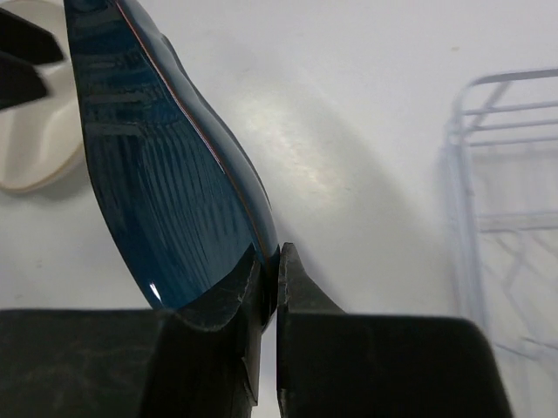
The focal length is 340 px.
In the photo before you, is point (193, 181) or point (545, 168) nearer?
point (193, 181)

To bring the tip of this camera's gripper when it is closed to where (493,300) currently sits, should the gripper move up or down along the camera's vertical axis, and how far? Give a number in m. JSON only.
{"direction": "down", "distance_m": 0.065}

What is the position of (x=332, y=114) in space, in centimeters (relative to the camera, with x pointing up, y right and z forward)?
(9.1, 4.6, 33.8)

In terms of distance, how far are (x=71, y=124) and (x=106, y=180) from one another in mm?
256

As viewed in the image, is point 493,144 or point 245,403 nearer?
point 245,403

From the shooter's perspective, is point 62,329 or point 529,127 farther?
point 529,127

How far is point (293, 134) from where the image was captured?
1.112 feet

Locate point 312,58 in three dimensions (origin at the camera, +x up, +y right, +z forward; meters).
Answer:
(0.151, 0.027, 0.346)

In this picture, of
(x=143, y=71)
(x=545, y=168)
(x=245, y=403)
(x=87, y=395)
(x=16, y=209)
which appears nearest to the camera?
(x=87, y=395)

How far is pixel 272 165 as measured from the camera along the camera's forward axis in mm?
337

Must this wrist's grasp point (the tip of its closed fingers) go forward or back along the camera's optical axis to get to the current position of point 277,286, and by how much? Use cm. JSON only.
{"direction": "back", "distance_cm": 5.6}

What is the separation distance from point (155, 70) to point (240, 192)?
61 millimetres

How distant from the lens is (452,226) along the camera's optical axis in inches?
12.36

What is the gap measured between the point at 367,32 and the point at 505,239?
0.785 ft

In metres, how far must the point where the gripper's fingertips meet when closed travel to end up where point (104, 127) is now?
0.096

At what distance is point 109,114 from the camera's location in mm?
153

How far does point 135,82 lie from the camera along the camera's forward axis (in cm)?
14.3

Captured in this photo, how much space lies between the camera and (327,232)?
32.4 cm

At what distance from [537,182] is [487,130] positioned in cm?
6.5

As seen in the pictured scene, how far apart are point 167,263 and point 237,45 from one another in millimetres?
272

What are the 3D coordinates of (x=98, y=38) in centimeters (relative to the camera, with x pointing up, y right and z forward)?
(7.0, -7.8, 14.0)

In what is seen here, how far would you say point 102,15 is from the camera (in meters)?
0.135

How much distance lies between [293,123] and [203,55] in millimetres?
122

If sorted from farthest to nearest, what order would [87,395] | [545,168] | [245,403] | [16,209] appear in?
[16,209], [545,168], [245,403], [87,395]

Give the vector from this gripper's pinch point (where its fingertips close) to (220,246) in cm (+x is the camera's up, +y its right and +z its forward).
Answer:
(0.1, -2.4, 0.3)

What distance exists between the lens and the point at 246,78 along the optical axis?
35.0 cm

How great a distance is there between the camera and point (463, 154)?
32.2cm
